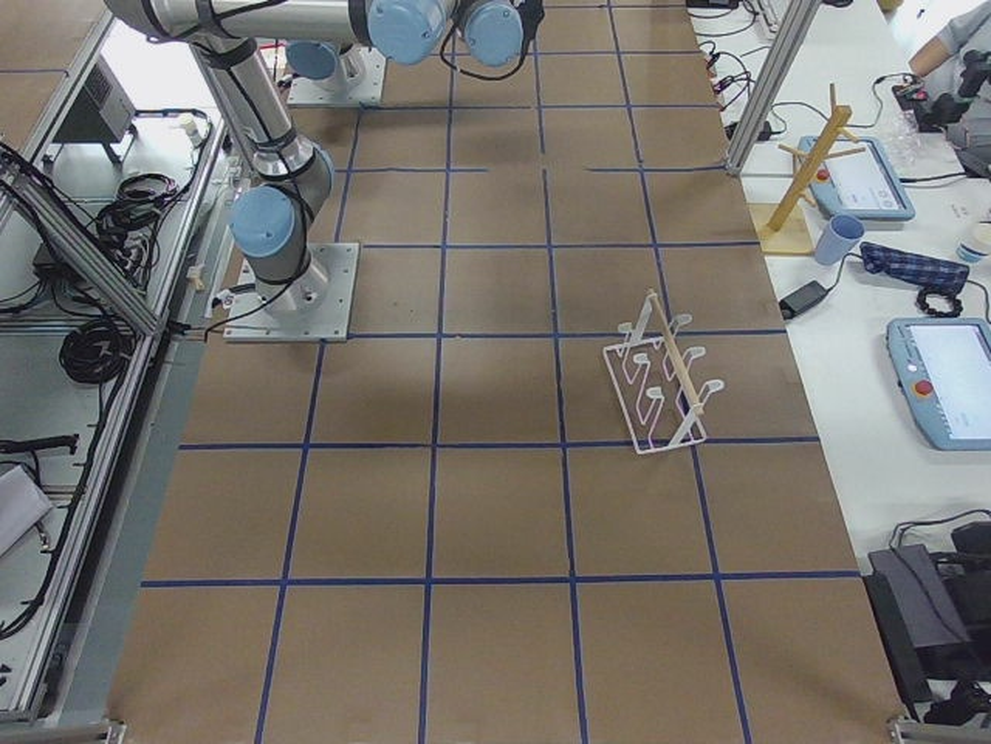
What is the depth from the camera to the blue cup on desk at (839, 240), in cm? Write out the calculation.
Edges: (826, 263), (852, 216)
Real size ≈ 12.2 cm
Size in the image = √((852 − 826)² + (263 − 216)²) = 54 px
Focal length ≈ 570 px
Distance = focal length × real size / size in the image = 570 × 12.2 / 54 = 128.8 cm
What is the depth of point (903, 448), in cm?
113.0
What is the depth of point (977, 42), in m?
1.752
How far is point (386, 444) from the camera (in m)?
1.064
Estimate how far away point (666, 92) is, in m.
1.567
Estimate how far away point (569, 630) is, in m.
0.907
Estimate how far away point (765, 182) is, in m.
1.503
